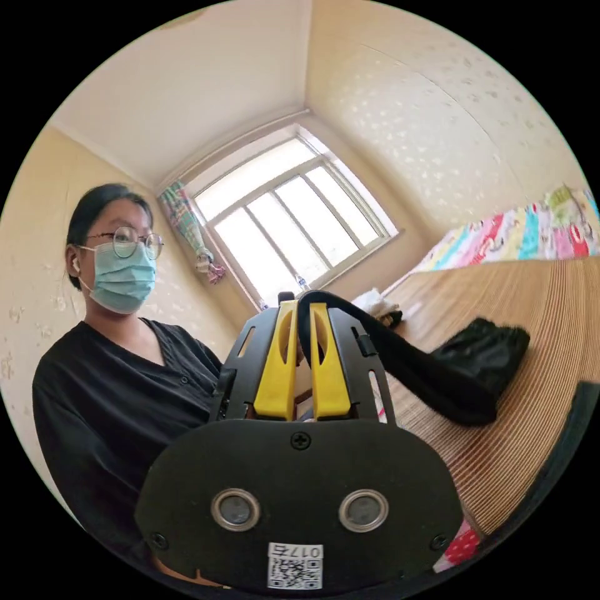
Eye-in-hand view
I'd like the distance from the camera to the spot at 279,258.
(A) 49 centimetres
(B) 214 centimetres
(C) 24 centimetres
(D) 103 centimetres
B
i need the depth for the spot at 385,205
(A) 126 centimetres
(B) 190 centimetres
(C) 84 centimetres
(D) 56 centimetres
B
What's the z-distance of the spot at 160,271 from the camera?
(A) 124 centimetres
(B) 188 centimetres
A
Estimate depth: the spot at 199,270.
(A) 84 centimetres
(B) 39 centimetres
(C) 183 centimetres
C
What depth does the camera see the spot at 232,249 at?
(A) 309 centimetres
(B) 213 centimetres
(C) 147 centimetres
B
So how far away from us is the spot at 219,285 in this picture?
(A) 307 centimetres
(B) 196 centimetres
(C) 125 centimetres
B
